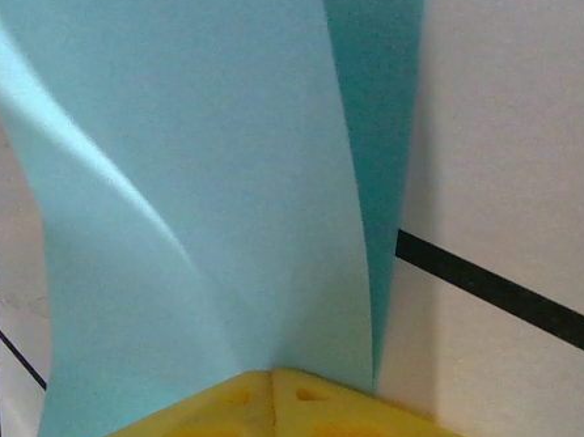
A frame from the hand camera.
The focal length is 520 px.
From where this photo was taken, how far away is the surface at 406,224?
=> 2.5 in or so.
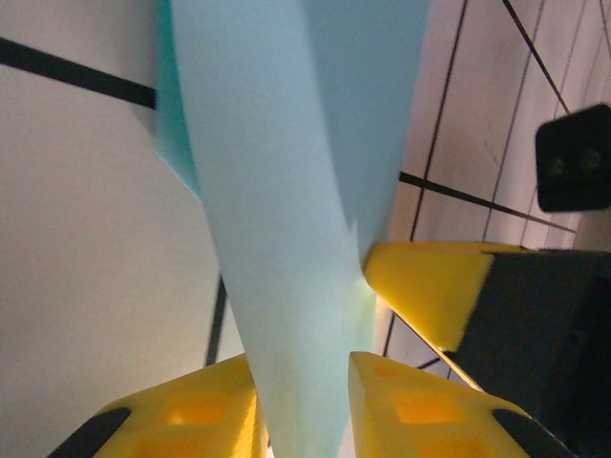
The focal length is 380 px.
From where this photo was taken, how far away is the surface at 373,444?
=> 2.5 in or so.
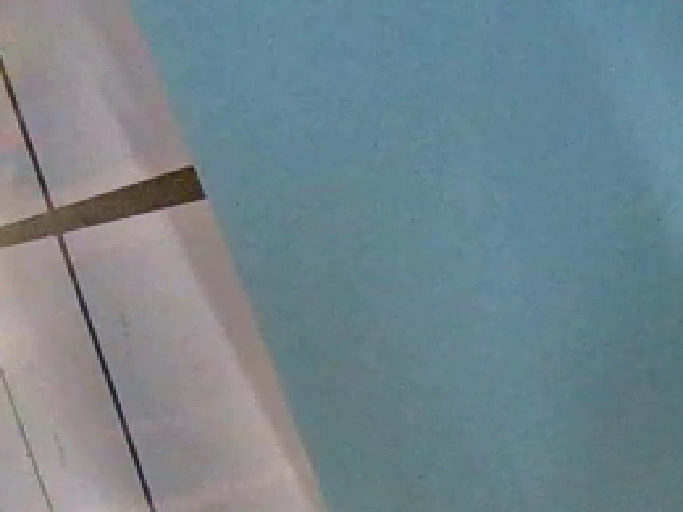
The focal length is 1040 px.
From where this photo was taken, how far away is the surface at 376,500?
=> 4.3 in or so.
